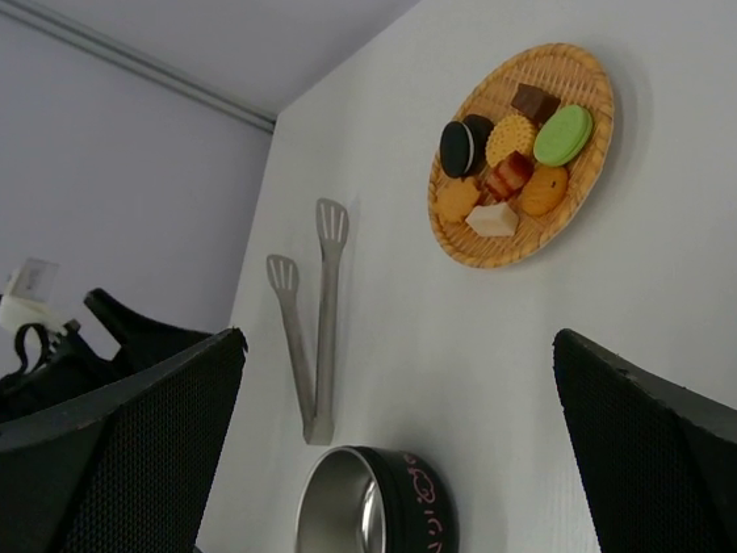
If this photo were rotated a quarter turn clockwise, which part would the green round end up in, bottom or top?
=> bottom
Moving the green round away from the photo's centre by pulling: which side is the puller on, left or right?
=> right
